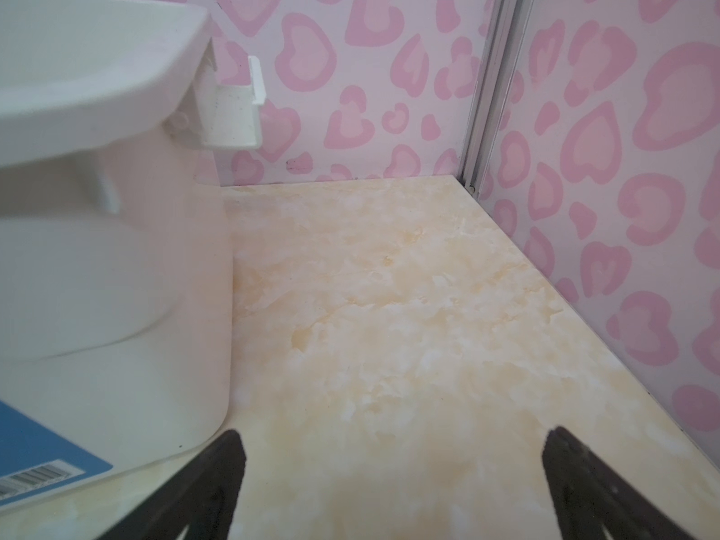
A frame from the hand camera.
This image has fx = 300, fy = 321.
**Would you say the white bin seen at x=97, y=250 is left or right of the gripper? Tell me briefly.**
Hmm, left.

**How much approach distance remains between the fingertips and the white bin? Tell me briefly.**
Approximately 1.0 centimeters.

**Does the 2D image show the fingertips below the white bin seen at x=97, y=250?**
Yes.

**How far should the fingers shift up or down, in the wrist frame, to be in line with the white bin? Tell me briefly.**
About 5.8 centimeters up.

